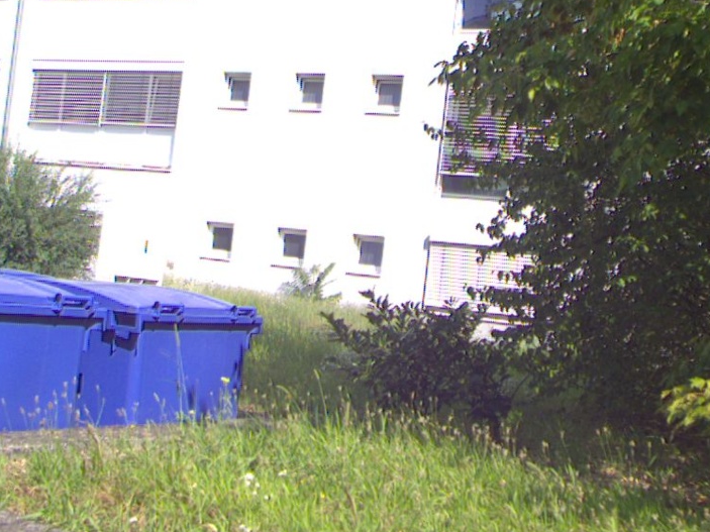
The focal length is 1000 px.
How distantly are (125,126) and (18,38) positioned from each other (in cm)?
371

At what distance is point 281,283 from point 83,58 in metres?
7.19

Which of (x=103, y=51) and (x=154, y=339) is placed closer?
(x=154, y=339)

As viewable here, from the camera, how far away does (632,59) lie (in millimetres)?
4454

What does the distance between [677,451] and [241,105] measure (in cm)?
1610

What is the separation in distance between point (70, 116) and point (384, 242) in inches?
401

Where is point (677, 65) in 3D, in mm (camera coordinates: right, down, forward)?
(1329, -800, 4187)

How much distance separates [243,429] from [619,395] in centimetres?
303

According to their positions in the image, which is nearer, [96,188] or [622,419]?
[622,419]

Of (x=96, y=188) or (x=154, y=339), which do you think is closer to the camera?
(x=154, y=339)

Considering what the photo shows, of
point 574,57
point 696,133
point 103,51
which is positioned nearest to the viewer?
point 696,133

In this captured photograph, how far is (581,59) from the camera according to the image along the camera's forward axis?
471 cm

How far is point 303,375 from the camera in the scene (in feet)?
30.1

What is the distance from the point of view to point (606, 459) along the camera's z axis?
5405 millimetres

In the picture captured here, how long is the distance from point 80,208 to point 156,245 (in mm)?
3726

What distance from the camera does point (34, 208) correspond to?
1735 cm

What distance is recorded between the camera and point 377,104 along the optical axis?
65.3 feet

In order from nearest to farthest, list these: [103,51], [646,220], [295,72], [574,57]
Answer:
[574,57], [646,220], [295,72], [103,51]

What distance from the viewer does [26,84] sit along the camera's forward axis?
2312 centimetres

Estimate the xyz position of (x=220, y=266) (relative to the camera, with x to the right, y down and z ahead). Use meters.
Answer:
(-2.81, 0.00, 20.71)

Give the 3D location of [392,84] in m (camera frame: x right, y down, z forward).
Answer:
(0.71, -3.46, 19.83)

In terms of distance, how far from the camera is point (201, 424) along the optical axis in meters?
5.11

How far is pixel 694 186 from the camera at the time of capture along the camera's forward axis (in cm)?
593
